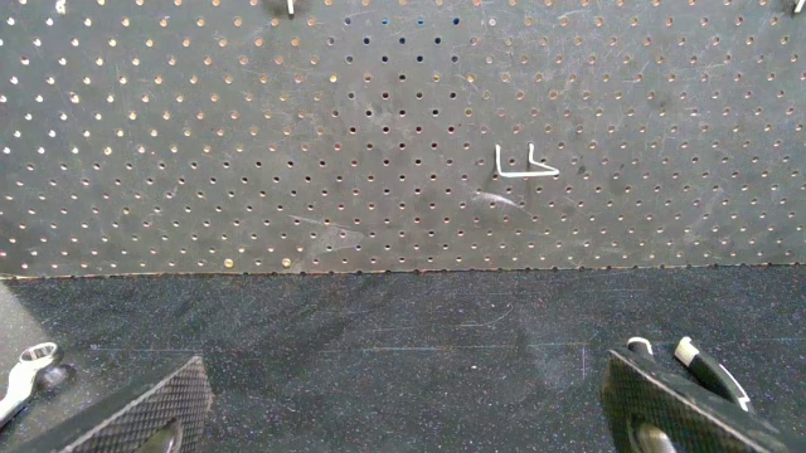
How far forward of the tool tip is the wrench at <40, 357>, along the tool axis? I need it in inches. Estimated 4.8 in.
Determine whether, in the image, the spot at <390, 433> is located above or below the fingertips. In the image, the spot at <390, 433> is below the fingertips.
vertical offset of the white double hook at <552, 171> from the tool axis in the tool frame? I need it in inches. Go 1.4 in down.
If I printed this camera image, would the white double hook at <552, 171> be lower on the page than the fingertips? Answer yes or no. No.
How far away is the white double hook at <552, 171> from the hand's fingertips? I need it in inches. It measures 11.3 in.
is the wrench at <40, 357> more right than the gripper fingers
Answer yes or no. no
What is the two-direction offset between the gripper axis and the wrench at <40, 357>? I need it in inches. It's 9.9 in left and 5.1 in down in the gripper's frame.
